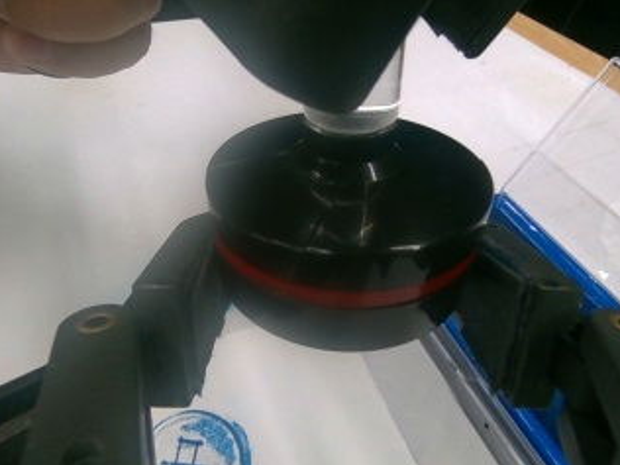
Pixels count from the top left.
depth of the point at 305,187: 8.0 centimeters
camera-nearest of the point at 246,422 and the point at 191,330: the point at 191,330
the point at 393,193 depth value: 7.8 centimeters
d(the point at 191,330, the point at 305,187): 3.3 centimeters
the point at 114,342 z-depth: 6.4 centimeters
sensor-to-point at 495,307 distance: 8.1 centimeters
depth to the point at 524,371: 7.5 centimeters
